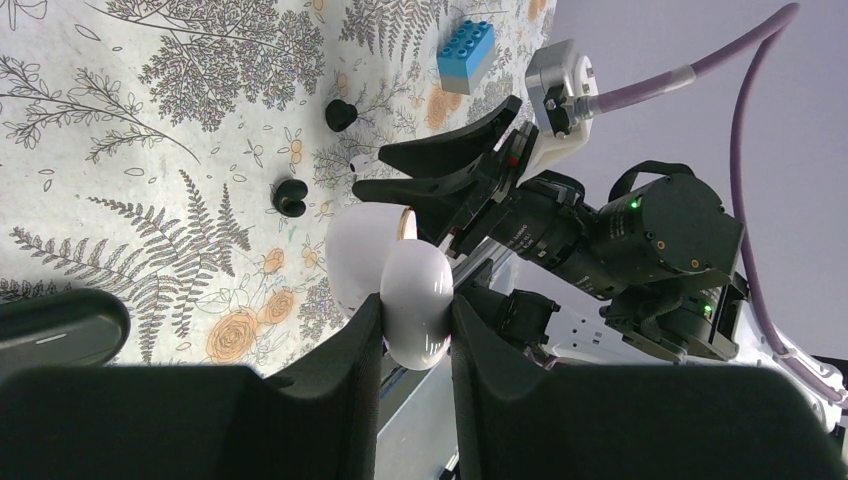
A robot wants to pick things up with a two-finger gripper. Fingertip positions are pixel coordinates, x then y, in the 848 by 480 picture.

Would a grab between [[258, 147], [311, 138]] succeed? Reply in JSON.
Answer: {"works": false, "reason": "misses"}

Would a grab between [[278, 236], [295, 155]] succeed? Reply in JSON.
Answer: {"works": true}

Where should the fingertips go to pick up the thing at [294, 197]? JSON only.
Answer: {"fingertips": [[287, 231], [288, 160]]}

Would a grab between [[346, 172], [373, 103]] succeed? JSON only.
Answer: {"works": false, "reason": "misses"}

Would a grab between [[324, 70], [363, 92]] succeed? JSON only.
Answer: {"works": false, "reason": "misses"}

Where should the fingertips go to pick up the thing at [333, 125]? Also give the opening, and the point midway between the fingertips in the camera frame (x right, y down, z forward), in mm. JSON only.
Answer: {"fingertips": [[333, 146], [342, 85]], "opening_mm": 44, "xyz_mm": [-64, -93, 310]}

